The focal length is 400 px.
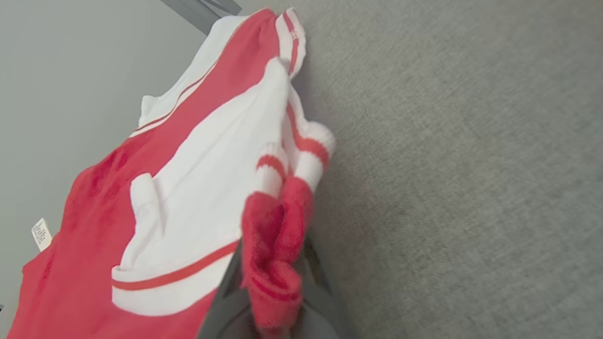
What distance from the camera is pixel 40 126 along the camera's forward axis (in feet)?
2.274

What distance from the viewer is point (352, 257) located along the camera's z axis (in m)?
0.135

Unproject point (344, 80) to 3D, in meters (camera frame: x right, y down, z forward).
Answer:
(0.019, -0.039, 0.180)

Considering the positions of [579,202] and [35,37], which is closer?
[579,202]

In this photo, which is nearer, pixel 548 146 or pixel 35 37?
pixel 548 146

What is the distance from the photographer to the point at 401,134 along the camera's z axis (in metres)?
0.144

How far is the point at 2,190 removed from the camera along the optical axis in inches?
29.43

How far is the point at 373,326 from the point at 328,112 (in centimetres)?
9.5

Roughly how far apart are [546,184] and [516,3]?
0.066m

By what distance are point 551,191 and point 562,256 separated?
1.7 centimetres

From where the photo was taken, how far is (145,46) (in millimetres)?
660

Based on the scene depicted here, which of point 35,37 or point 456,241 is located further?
point 35,37

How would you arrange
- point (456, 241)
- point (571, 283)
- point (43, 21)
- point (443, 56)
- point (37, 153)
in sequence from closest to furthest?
1. point (571, 283)
2. point (456, 241)
3. point (443, 56)
4. point (43, 21)
5. point (37, 153)

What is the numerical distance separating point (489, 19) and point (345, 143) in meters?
0.064

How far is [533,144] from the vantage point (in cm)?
11.3

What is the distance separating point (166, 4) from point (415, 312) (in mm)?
648

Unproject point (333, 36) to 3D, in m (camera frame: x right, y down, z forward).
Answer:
(0.015, -0.066, 0.204)

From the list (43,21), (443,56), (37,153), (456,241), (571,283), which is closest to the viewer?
(571,283)

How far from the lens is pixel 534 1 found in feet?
0.436

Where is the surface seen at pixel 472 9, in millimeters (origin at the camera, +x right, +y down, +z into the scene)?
(60, -57, 149)

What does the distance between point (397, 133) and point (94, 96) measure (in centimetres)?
68.4

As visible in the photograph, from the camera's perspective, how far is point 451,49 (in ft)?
0.482

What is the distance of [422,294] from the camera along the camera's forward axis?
114 mm
